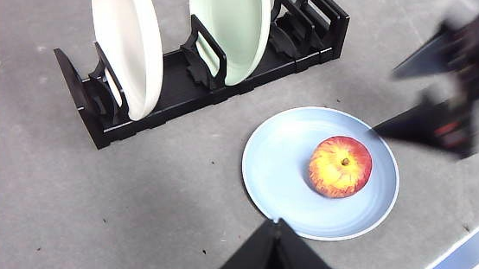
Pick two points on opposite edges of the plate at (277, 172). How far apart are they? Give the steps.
Actual size ≈ 20.2 cm
Edges: (252, 134), (390, 211)
Size in pixels = √((390 - 252)² + (211 - 134)²) = 158 px
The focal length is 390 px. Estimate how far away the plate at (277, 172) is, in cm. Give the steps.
Distance = focal length · actual size / size in pixels = 390 · 20.2 / 158 = 49.9 cm
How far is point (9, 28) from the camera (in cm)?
62.9
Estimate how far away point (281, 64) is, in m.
0.598
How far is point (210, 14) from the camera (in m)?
0.592
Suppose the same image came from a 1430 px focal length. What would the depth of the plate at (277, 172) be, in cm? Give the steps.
Distance = focal length · actual size / size in pixels = 1430 · 20.2 / 158 = 182.8 cm
